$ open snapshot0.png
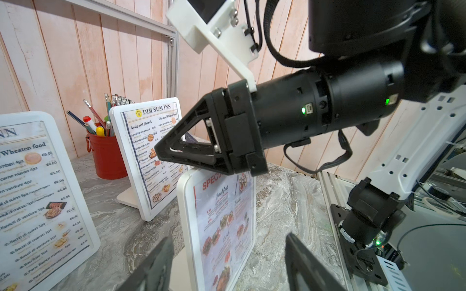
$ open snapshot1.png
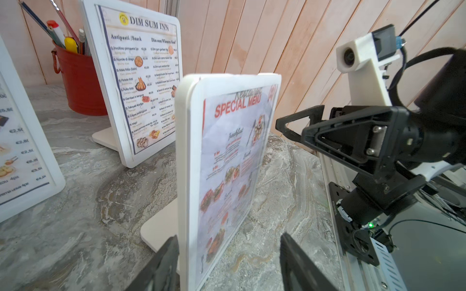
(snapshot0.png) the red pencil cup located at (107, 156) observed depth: 0.393 m
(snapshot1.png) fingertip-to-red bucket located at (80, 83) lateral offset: Left: 0.281 m
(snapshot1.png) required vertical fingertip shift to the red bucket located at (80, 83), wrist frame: Up: 0.053 m
